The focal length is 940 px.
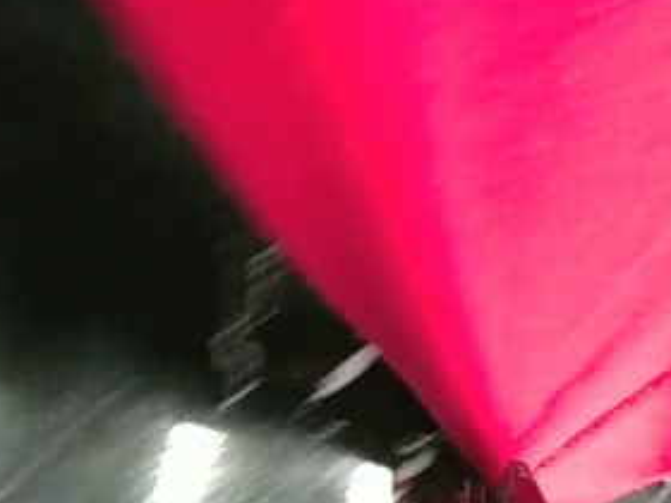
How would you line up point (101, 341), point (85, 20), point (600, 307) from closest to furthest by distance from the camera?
point (85, 20) → point (101, 341) → point (600, 307)

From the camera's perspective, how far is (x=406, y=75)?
0.094 m

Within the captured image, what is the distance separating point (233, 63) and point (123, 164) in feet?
0.044

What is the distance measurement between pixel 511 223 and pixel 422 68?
0.026 metres

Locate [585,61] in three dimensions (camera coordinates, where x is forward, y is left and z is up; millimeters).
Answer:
(102, -27, 21)

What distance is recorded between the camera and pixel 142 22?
0.082 metres

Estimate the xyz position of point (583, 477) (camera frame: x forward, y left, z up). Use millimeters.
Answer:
(155, -43, -39)

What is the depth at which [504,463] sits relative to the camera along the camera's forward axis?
0.134 meters

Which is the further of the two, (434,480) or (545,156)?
(434,480)

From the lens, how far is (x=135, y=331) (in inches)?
4.01

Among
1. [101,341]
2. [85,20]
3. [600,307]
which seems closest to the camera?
[85,20]

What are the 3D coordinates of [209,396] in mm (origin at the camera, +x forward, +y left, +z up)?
(112, 14, -17)

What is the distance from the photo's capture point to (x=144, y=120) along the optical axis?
0.088 metres

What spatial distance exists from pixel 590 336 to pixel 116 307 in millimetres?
68

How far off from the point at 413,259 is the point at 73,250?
1.44 inches

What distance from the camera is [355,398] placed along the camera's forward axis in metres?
0.125

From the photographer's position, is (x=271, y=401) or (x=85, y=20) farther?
(x=271, y=401)

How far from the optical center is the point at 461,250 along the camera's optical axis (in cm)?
11.1

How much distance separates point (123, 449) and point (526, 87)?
0.061 m

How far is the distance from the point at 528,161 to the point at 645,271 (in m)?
0.034

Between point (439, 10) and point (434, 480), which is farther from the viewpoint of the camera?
point (434, 480)

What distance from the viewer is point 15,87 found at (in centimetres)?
8.1

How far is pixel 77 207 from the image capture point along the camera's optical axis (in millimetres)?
90
